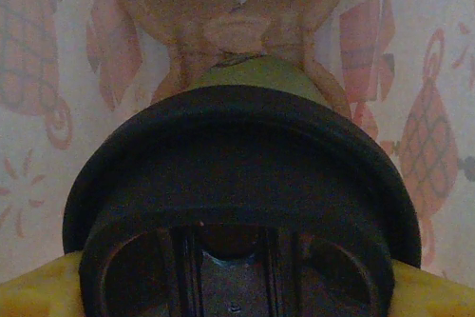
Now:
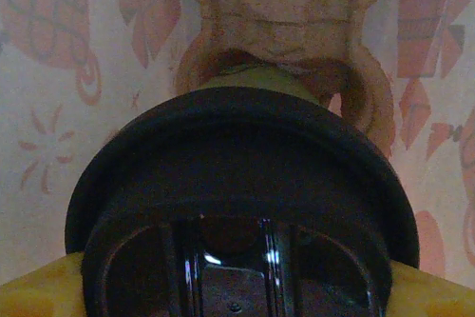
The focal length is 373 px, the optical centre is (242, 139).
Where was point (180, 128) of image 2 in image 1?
moved
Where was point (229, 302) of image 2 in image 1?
moved
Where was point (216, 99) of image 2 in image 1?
moved
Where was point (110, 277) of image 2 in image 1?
on the gripper
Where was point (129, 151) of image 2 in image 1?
moved
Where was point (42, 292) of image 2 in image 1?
on the gripper
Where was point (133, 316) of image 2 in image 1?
on the gripper
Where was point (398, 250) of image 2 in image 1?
on the gripper
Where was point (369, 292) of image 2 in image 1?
on the gripper
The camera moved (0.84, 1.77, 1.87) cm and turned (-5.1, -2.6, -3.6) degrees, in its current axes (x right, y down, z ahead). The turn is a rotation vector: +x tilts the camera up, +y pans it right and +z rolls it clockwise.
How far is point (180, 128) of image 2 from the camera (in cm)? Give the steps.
Match in image 1: it moved, so can't triangulate
Depth by eye: about 8.0 cm
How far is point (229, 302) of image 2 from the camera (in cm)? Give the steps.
Match in image 1: it moved, so can't triangulate
Depth by eye: about 8.3 cm
